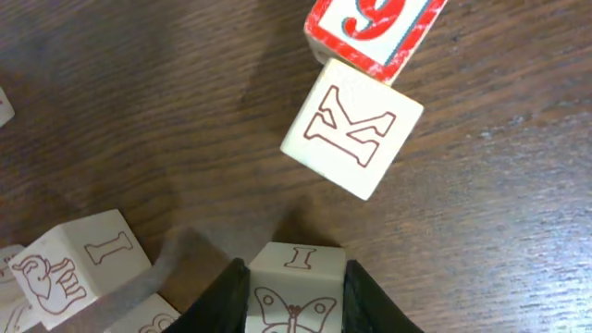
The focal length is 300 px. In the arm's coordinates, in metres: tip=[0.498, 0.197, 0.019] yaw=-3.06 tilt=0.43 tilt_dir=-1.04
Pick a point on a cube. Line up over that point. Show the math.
Cube: at (356, 118)
Spot straight below the gripper: (292, 275)
Gap right in the picture ≈ 0.019 m
Gap up in the picture ≈ 0.049 m
Picture right, in the arm's axes = (cos(yaw), sin(yaw)) = (cos(-3.06), sin(-3.06)) = (-0.997, -0.082)
Picture up, in the arm's axes = (-sin(yaw), cos(yaw)) = (0.082, -0.997)
Move = gap right × picture right + gap up × picture up = 0.019 × (-0.997, -0.082) + 0.049 × (0.082, -0.997) = (-0.015, -0.050) m
Target = tip + move = (0.498, 0.197) + (-0.015, -0.050) = (0.483, 0.147) m
Distance to move = √((-0.015)² + (-0.050)²) = 0.052 m
Already lined up (within 0.02 m)? 0.052 ≥ 0.02, so no
